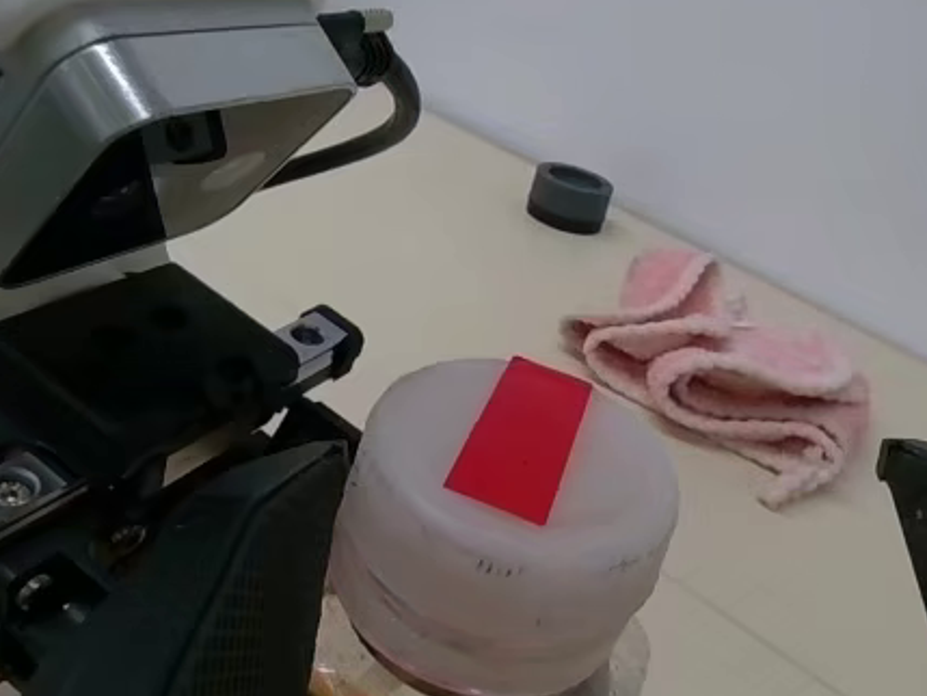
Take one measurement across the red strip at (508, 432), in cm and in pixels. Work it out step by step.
Real size ≈ 1.2 cm
Edge pixels: (476, 420), (568, 456)
Apparent size = √((568 - 476)² + (456 - 420)²) = 99 px
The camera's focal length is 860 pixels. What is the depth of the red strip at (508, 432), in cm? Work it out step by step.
Depth = focal length · real size / apparent size = 860 · 1.2 / 99 = 10.4 cm
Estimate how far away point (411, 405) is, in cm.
10.9
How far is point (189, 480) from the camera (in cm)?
12.8
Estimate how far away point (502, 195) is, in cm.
69.3
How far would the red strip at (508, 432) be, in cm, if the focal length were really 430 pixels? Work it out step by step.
Depth = focal length · real size / apparent size = 430 · 1.2 / 99 = 5.2 cm
